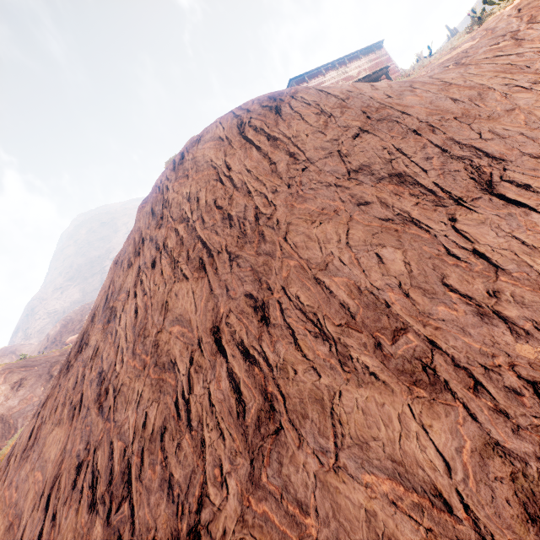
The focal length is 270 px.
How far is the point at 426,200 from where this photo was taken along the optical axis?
3855 millimetres

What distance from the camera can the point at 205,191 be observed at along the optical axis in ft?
19.9

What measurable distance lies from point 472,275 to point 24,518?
834cm

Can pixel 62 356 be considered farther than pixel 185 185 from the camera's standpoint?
Yes

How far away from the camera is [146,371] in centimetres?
477

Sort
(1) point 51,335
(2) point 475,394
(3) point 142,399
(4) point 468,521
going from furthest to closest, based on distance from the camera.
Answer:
1. (1) point 51,335
2. (3) point 142,399
3. (2) point 475,394
4. (4) point 468,521

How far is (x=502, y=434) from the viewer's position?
7.13 ft

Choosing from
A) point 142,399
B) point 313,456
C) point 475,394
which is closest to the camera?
point 475,394

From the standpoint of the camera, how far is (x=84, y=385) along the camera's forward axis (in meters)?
6.17

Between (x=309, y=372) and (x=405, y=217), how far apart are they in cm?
251

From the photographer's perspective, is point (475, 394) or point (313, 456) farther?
point (313, 456)

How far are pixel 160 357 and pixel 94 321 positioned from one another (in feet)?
16.8

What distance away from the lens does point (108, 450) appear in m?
4.36

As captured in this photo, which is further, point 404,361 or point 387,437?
point 404,361

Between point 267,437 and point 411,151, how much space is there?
4.56 meters

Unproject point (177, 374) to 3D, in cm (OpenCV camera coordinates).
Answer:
(-146, 165, 428)

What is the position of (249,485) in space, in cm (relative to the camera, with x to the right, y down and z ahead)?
(-22, 227, 284)

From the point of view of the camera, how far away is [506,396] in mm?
2332

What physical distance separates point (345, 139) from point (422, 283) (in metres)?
2.96

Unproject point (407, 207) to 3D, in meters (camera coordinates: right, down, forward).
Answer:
(1.98, -0.91, 3.90)

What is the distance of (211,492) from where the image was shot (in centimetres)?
304

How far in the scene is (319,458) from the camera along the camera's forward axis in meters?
2.69

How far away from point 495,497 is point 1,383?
108 ft
